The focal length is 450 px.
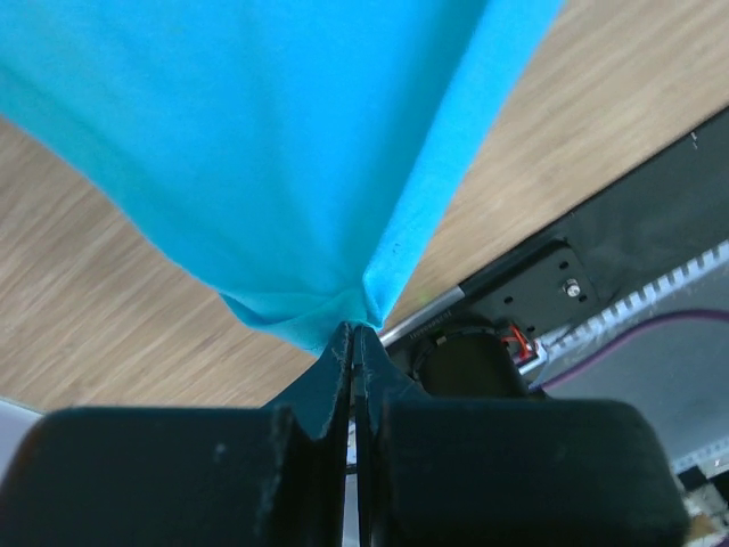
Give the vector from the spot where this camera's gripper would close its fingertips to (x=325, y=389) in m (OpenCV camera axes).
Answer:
(-0.005, 0.004, -0.060)

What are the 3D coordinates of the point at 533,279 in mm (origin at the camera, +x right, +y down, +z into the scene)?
(110, 2, 291)

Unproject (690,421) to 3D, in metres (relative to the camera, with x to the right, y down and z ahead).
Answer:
(0.354, 0.158, 0.480)

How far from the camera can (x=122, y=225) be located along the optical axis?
217 millimetres

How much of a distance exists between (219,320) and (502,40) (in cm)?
20.9

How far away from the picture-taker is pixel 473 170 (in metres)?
0.235

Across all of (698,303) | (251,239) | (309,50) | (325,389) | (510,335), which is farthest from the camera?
(698,303)

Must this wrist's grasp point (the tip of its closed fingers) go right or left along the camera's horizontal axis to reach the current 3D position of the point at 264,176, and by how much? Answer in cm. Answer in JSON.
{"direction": "left", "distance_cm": 4.3}

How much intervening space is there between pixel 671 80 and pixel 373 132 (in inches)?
6.15

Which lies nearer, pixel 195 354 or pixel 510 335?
pixel 195 354

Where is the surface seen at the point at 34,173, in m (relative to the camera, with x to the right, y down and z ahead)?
(-0.145, -0.045, 0.194)

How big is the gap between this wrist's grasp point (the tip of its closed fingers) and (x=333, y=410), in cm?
7.3

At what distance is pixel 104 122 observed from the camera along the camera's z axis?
0.183 metres

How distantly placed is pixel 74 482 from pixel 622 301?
0.360 meters

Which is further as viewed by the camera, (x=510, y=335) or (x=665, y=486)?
(x=510, y=335)

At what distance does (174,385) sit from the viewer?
298 mm

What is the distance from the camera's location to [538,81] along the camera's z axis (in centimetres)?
21.1

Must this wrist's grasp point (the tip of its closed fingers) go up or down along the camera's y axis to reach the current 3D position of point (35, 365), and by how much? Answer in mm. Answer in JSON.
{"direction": "down", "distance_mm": 35}

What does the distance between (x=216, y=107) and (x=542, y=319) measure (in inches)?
9.95

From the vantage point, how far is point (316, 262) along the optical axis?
229mm

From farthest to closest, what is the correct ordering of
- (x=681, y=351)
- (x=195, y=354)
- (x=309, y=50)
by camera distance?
(x=681, y=351) > (x=195, y=354) > (x=309, y=50)

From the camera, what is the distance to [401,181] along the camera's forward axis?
8.55 inches

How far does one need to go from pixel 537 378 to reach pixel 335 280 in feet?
0.727

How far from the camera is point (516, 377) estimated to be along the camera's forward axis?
0.870 feet

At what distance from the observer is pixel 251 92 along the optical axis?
0.599 ft

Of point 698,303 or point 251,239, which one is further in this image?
point 698,303

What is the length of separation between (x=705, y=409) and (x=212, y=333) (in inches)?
19.88
